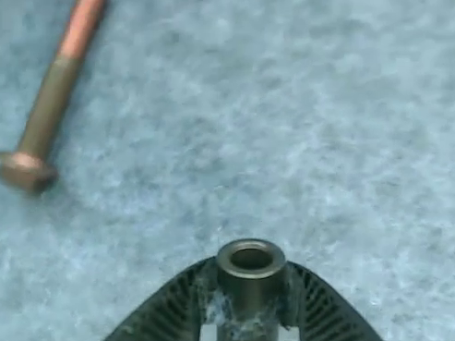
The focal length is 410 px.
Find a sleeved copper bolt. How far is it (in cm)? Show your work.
Position in the image: (25, 169)
Edges: (17, 187), (101, 16)
Size in the image = sqrt((101 - 17)**2 + (187 - 16)**2) = 191 px
Actual size ~ 6.8 cm
Depth = focal length * actual size / size in the image = 410 * 6.8 / 191 = 14.6 cm
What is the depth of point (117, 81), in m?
0.153
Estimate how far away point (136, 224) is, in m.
0.160
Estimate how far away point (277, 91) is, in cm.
15.0
